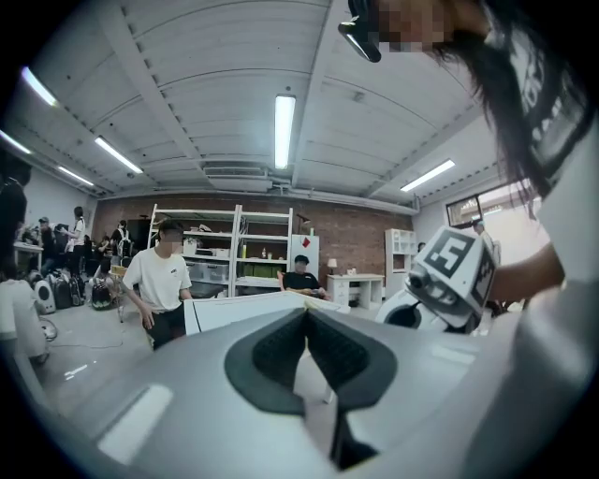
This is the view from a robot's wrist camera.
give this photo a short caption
a gripper's-eye view of a busy workshop with people sitting around.

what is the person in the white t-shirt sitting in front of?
they're sitting in front of some white metal shelves.

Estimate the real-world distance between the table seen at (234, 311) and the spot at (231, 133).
2.49 metres

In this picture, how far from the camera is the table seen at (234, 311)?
0.67 metres

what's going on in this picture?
a fisheye camera looks past dark gripper jaws into a bright room where a long-haired person leans in close on the right, next to a white device with black square markers, while others sit or stand further back.

